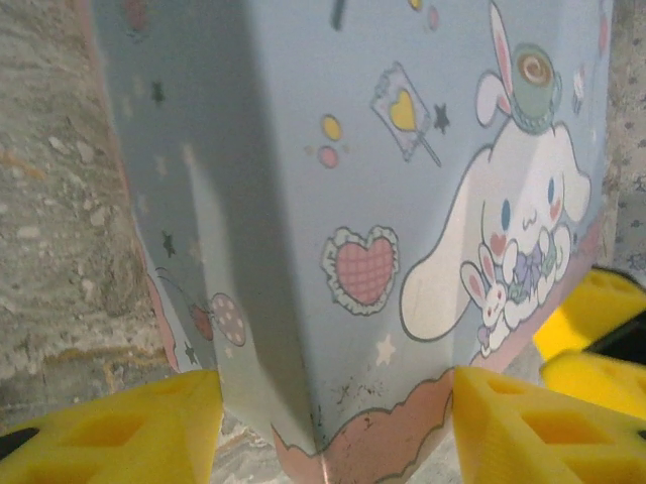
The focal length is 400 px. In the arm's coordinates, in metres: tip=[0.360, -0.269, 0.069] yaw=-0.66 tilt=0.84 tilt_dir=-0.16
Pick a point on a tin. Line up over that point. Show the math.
Tin: pixel (353, 203)
Where the gripper would land: (333, 391)
Gap right in the image ≈ -0.016 m, after correcting for the viewing angle (in raw pixels, the point is right of the landing spot)
Gap up in the image ≈ 0.043 m
Image right, in the arm's axes = (cos(yaw), sin(yaw)) = (cos(-0.66), sin(-0.66)) = (0.790, -0.613)
Image up, in the arm's axes = (-sin(yaw), cos(yaw)) = (0.613, 0.790)
Move = gap right × image right + gap up × image up = -0.016 × (0.790, -0.613) + 0.043 × (0.613, 0.790) = (0.014, 0.044) m
Target = tip + move = (0.360, -0.269) + (0.014, 0.044) = (0.374, -0.225) m
Distance to move = √(0.014² + 0.044²) = 0.046 m
Lined up already (within 0.02 m)? 0.046 ≥ 0.02, so no
